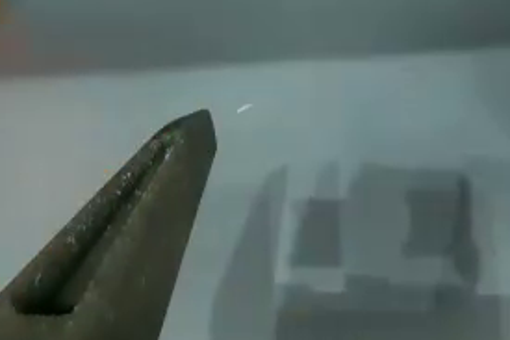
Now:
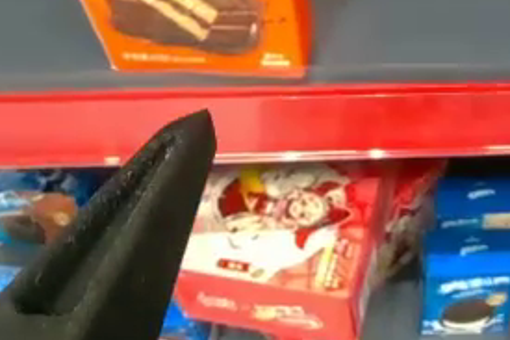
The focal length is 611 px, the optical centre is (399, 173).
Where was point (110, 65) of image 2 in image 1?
out of view
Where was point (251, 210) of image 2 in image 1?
out of view
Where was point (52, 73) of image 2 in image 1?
out of view
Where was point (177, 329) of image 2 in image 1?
out of view
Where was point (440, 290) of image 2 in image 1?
out of view
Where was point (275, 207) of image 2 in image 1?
out of view
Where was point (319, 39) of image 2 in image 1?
out of view
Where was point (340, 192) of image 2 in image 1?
out of view
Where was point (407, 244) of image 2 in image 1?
hidden
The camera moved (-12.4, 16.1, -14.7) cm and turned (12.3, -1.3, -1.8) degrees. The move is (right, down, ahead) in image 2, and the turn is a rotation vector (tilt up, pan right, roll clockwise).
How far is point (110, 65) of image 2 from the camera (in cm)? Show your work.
In image 1: out of view, so can't triangulate
Depth by eye ≈ 31.8 cm
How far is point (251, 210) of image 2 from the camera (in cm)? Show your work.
In image 1: out of view, so can't triangulate
Depth by eye ≈ 48.4 cm
